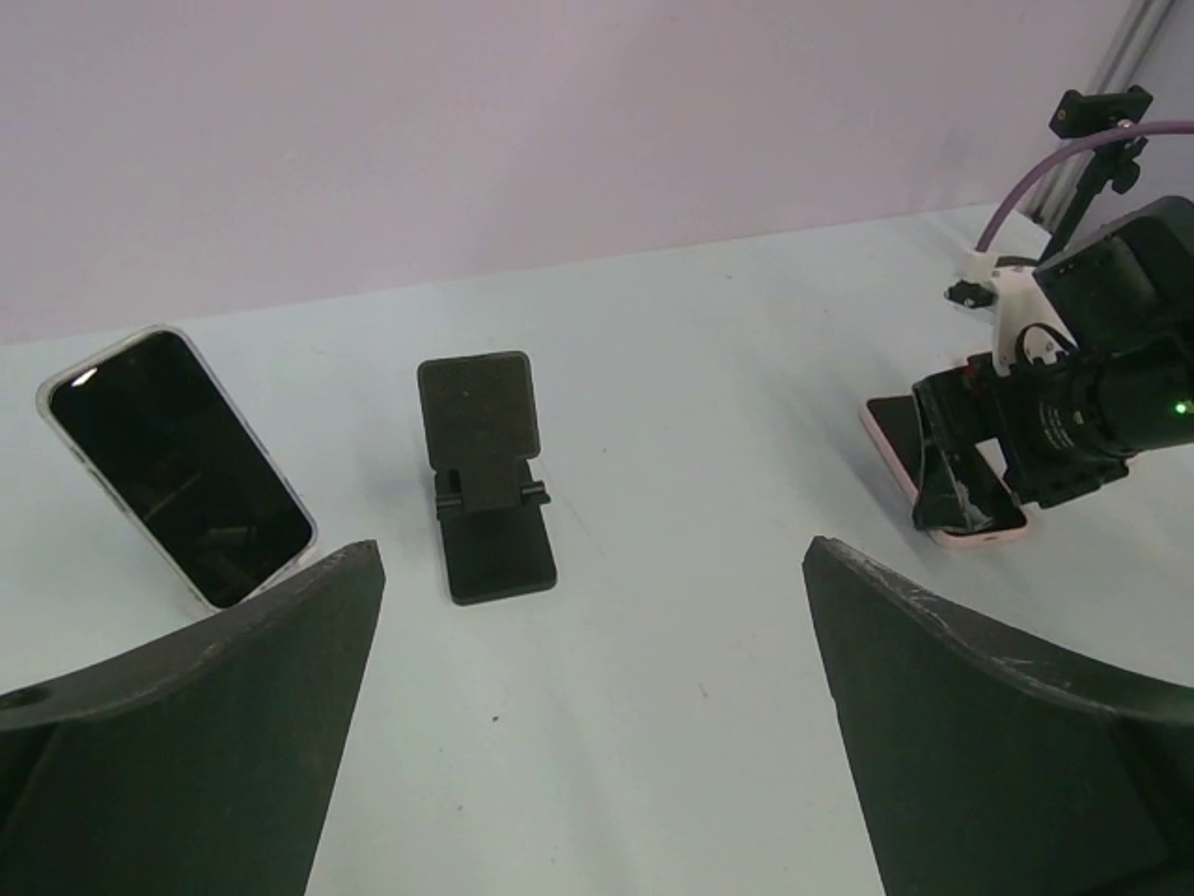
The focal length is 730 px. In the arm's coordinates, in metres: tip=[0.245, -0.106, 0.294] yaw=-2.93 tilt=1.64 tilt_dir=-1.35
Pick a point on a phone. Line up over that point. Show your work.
Phone: pixel (142, 411)
Where the gripper would land: (575, 890)
Gap right in the picture ≈ -0.225 m
Gap up in the picture ≈ 0.177 m
Picture right, in the arm's axes = (cos(yaw), sin(yaw)) = (cos(-2.93), sin(-2.93)) = (-0.978, -0.210)
Picture up, in the arm's axes = (-sin(yaw), cos(yaw)) = (0.210, -0.978)
Move = gap right * picture right + gap up * picture up = -0.225 * (-0.978, -0.210) + 0.177 * (0.210, -0.978) = (0.257, -0.126) m
New position = tip + move = (0.245, -0.106) + (0.257, -0.126) = (0.502, -0.232) m
Length of the move = sqrt(0.257^2 + (-0.126)^2) = 0.286 m
Lined up already (within 0.02 m)? 0.286 >= 0.02, so no
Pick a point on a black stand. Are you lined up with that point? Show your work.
Black stand: pixel (478, 400)
Where the gripper would land: (575, 890)
Gap right in the picture ≈ -0.066 m
Gap up in the picture ≈ 0.233 m
Picture right, in the arm's axes = (cos(yaw), sin(yaw)) = (cos(-2.93), sin(-2.93)) = (-0.978, -0.210)
Picture up, in the arm's axes = (-sin(yaw), cos(yaw)) = (0.210, -0.978)
Move = gap right * picture right + gap up * picture up = -0.066 * (-0.978, -0.210) + 0.233 * (0.210, -0.978) = (0.113, -0.214) m
New position = tip + move = (0.245, -0.106) + (0.113, -0.214) = (0.358, -0.320) m
Length of the move = sqrt(0.113^2 + (-0.214)^2) = 0.242 m
Lined up (within 0.02 m)? 0.242 >= 0.02, so no
